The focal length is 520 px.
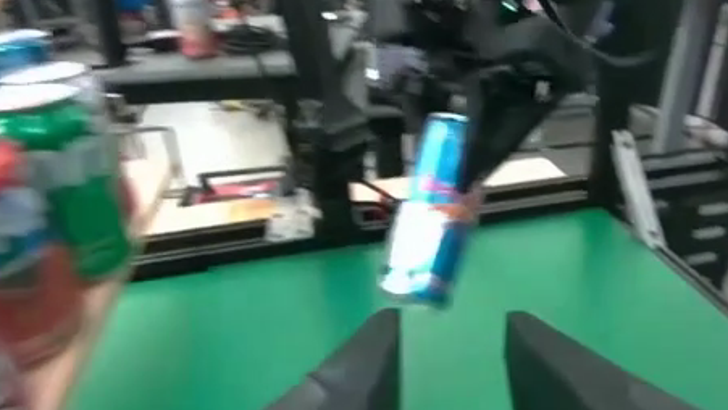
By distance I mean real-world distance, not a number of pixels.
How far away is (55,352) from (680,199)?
0.744 m

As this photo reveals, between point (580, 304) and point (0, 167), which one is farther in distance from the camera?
point (580, 304)

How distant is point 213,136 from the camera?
3.235 metres

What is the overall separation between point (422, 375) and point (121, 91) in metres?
0.798

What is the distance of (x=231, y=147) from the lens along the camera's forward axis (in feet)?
10.019

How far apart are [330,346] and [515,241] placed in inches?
10.68

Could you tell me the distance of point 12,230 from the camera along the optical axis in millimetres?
268

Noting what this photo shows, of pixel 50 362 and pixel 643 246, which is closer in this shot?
pixel 50 362

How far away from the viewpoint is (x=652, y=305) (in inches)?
19.68

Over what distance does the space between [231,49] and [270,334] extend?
68.7 centimetres

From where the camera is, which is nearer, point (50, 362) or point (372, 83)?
point (50, 362)

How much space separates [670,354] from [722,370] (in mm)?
42

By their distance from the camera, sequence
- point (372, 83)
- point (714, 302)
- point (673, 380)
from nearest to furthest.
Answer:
point (673, 380)
point (714, 302)
point (372, 83)

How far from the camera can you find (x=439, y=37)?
13.99 inches

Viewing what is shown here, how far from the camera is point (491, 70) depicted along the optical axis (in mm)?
326

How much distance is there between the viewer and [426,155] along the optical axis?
1.207 feet

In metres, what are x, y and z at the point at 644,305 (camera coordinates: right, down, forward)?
(0.285, 0.102, 0.501)

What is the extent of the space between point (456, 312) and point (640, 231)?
267 millimetres

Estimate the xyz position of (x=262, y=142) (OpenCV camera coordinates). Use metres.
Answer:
(-0.575, -0.353, 3.094)

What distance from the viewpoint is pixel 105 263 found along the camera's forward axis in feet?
1.180

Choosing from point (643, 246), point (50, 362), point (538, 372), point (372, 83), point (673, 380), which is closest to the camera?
point (538, 372)

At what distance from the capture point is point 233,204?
30.24 inches

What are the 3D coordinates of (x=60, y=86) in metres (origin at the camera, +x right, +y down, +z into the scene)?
(-0.185, -0.072, 0.340)
